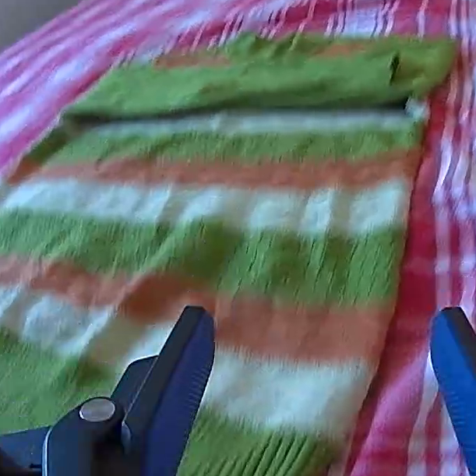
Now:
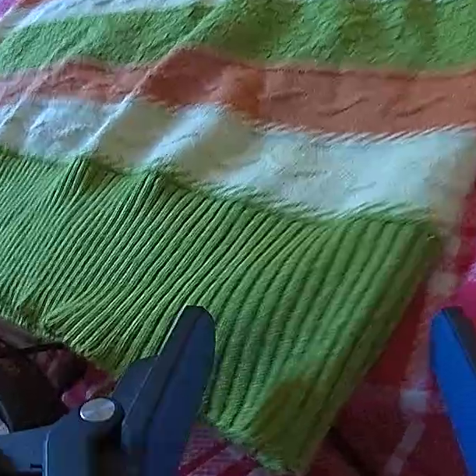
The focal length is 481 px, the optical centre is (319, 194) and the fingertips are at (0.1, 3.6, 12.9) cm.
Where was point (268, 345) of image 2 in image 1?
out of view
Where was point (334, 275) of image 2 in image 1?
[259, 472]
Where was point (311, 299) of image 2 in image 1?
out of view
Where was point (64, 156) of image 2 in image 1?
[59, 351]
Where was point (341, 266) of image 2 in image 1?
[264, 466]
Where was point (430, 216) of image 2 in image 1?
[323, 437]
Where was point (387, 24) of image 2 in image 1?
[310, 262]
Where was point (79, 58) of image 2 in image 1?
[64, 260]
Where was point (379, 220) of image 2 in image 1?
[289, 436]
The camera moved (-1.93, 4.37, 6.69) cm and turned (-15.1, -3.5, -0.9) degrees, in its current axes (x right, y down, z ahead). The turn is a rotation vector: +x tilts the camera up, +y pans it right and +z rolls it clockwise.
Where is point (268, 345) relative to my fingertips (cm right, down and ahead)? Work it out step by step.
Same point in image 1: out of view, so can't triangulate
Depth: about 13.0 cm
Right of the camera = (x - centre x) * depth / focal length = (268 - 319) * 13.0 / 481 = -1.4 cm
Down from the camera = (y - centre y) * depth / focal length = (345 - 194) * 13.0 / 481 = 4.1 cm
From the fingertips = (right, down, depth) - fingertips = (-1.4, 4.1, 13.0) - (0.1, 3.6, 12.9) = (-1.5, 0.5, 0.1) cm
Would closing now pinch that exact spot? yes
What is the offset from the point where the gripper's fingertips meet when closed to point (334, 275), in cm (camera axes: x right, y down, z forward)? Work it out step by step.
Same point in image 1: (259, 472)
Lens distortion: too large to triangulate
Depth: about 13.7 cm
Right of the camera = (x - centre x) * depth / focal length = (334 - 319) * 13.7 / 481 = 0.4 cm
Down from the camera = (y - centre y) * depth / focal length = (275 - 194) * 13.7 / 481 = 2.3 cm
From the fingertips = (right, down, depth) - fingertips = (0.4, 2.3, 13.7) - (0.1, 3.6, 12.9) = (0.3, -1.3, 0.8) cm
Would closing now pinch that exact spot? maybe
